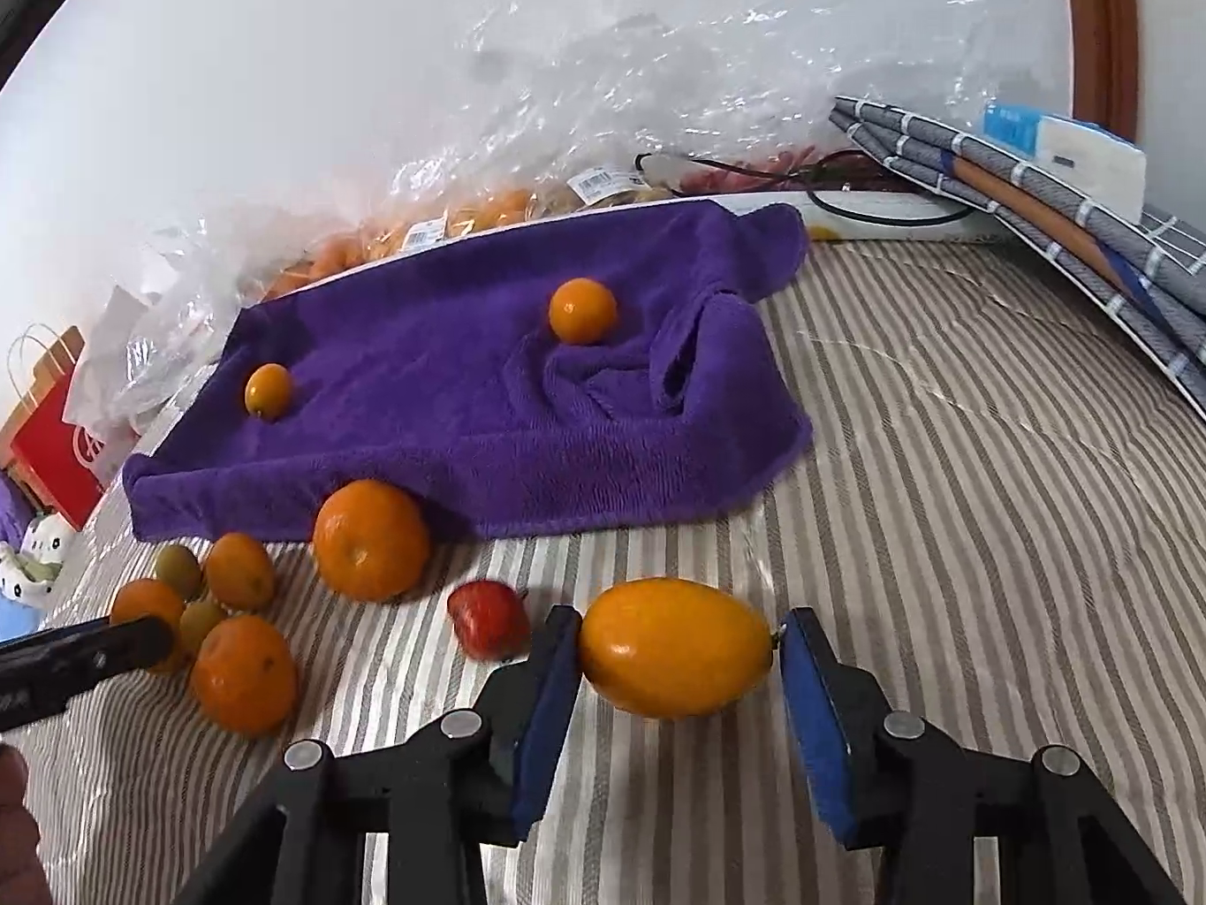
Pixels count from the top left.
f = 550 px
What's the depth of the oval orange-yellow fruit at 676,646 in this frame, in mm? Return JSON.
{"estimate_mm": 105}
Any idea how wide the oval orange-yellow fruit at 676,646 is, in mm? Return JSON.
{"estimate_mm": 41}
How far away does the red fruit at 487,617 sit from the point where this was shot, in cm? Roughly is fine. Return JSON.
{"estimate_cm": 14}
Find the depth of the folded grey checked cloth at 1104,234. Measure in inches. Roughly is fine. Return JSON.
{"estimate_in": 7}
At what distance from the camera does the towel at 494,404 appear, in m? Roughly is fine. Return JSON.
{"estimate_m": 0.22}
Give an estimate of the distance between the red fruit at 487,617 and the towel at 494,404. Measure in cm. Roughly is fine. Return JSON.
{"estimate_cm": 11}
